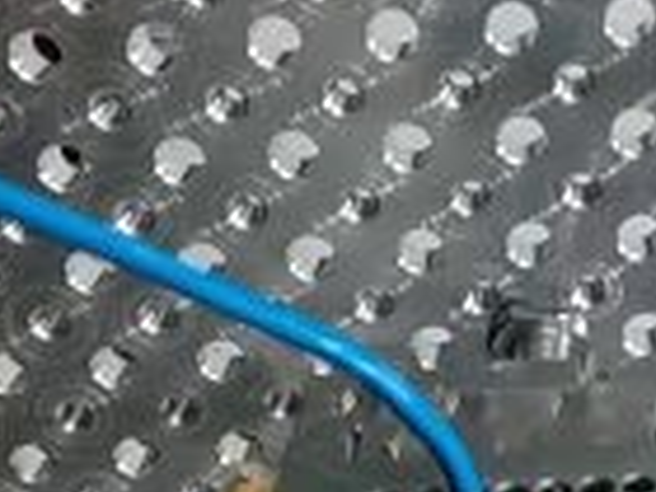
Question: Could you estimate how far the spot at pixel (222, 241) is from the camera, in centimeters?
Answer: 26.2 centimeters, roughly.

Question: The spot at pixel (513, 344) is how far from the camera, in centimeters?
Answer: Depth: 25.9 centimeters.

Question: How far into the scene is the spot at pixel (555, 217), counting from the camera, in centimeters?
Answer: Maybe 25.1 centimeters.

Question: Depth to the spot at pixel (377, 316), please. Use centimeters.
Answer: The camera is 26.5 centimeters from the spot at pixel (377, 316).

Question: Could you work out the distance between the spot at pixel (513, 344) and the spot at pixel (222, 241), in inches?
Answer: The distance is about 2.2 inches.

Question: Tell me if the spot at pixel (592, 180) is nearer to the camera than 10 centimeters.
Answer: No.

